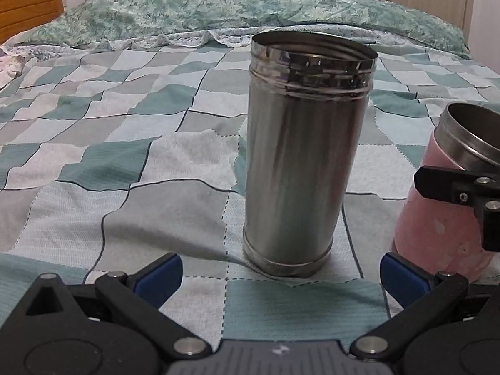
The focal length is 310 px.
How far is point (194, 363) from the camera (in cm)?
5.3
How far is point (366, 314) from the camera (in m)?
0.18
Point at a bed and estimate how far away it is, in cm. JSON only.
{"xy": [75, 159], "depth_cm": 30.0}
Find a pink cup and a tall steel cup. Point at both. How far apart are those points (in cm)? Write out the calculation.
Pink cup: at (454, 217), depth ≈ 16.0 cm
Tall steel cup: at (309, 151), depth ≈ 14.9 cm
Offset in the image plane ≈ 9.4 cm
Depth offset = 16.0 − 14.9 = 1.1 cm
Total distance = √(offset in the image plane² + depth offset²) = √(9.4² + 1.1²) = 9.5 cm
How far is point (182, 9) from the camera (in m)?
0.95
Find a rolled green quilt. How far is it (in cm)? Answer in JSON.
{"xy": [242, 9], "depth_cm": 91.4}
